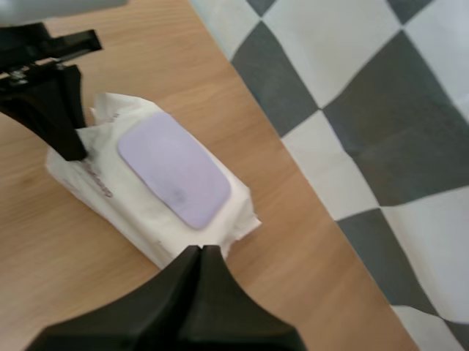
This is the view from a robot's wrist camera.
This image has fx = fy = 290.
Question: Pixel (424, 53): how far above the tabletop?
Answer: It's 231 mm up.

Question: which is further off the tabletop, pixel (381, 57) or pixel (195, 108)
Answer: Pixel (381, 57) is higher.

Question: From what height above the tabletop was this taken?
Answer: It's 327 mm up.

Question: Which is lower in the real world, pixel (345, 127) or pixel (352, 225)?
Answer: It's pixel (352, 225).

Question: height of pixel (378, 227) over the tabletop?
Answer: It's 65 mm up.

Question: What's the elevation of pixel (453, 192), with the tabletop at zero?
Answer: Its height is 184 mm.

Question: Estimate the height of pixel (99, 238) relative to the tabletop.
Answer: It's 0 mm up.

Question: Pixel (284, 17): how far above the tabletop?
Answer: It's 114 mm up.

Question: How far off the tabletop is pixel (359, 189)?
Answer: Its height is 71 mm.

